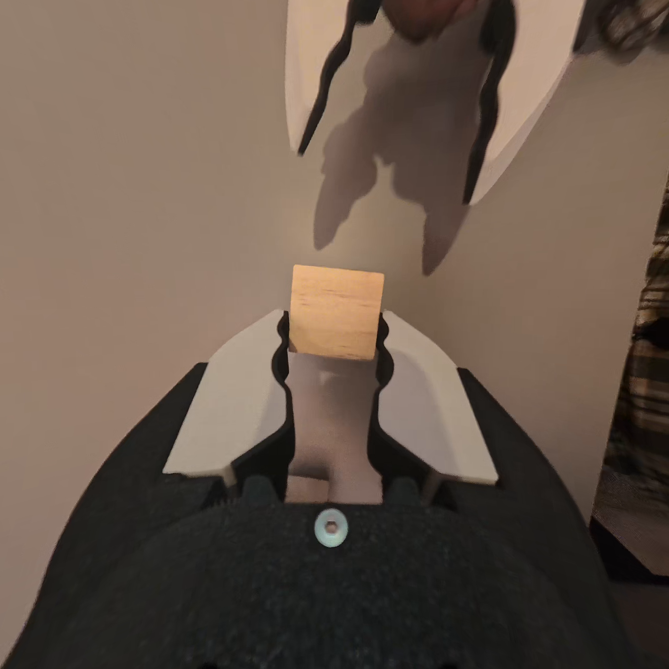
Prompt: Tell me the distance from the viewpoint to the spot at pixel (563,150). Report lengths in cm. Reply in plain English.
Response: That's 21.3 cm.

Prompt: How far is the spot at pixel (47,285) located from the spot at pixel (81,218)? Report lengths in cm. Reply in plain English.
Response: About 6.3 cm apart.

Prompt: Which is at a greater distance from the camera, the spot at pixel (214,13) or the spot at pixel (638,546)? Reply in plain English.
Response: It's the spot at pixel (638,546).

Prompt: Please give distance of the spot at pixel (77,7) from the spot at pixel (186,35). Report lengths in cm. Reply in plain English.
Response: roughly 8.4 cm

